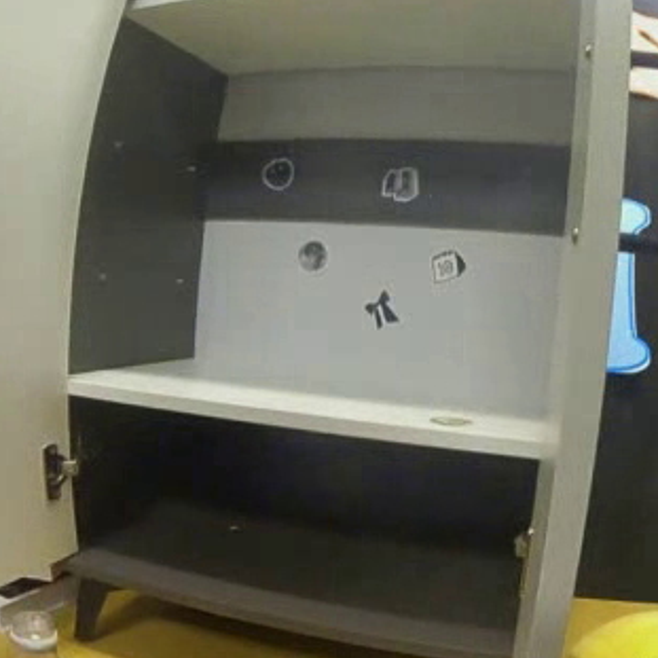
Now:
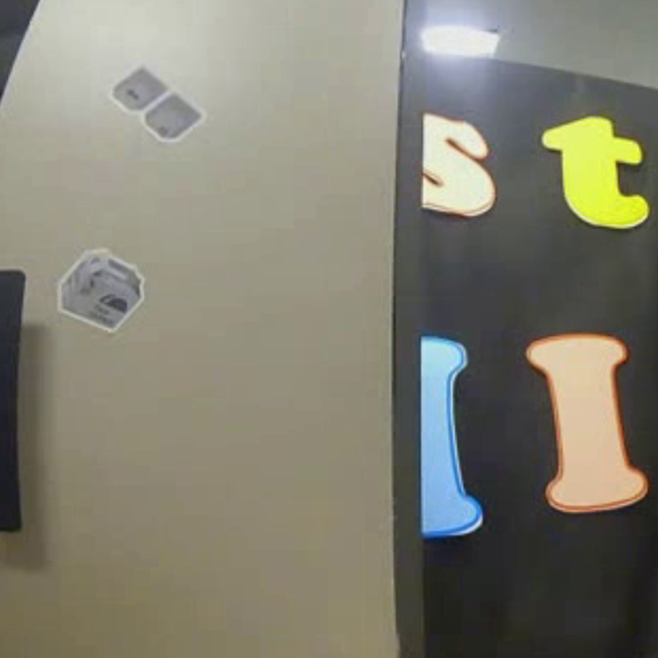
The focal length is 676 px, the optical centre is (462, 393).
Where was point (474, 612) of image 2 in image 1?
[631, 450]
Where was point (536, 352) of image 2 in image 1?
out of view
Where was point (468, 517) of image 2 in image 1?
[638, 358]
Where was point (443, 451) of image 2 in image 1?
[624, 298]
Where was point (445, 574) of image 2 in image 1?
[613, 406]
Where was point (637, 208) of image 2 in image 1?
out of view
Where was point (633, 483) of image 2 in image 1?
out of view
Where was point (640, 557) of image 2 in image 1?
out of view
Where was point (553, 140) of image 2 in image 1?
out of view
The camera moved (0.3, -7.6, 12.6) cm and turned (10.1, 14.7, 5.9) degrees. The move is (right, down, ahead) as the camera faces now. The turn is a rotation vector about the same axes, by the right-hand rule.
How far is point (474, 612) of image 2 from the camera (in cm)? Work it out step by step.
In image 1: (631, 450)
Lens distortion: too large to triangulate
Estimated depth ≈ 90.9 cm
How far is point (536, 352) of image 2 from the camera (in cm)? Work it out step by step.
In image 1: out of view, so can't triangulate
Estimated depth ≈ 99.2 cm
